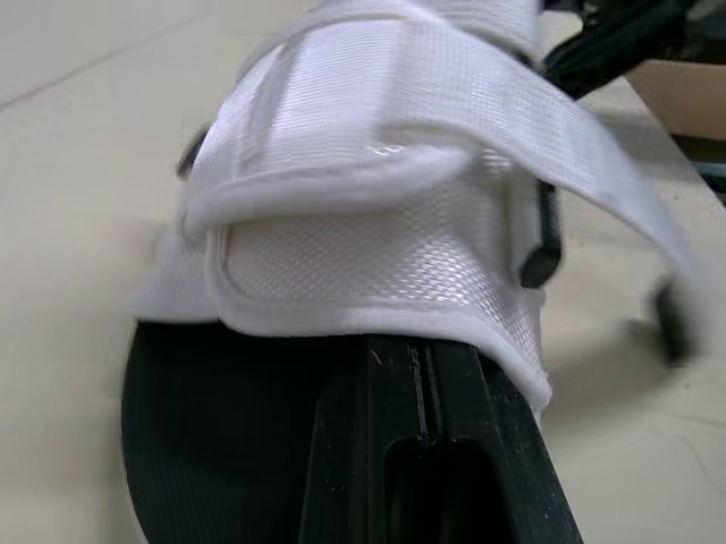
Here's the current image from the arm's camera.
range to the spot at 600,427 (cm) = 12
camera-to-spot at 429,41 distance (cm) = 8
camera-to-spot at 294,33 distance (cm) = 10
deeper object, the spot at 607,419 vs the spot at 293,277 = spot at 607,419
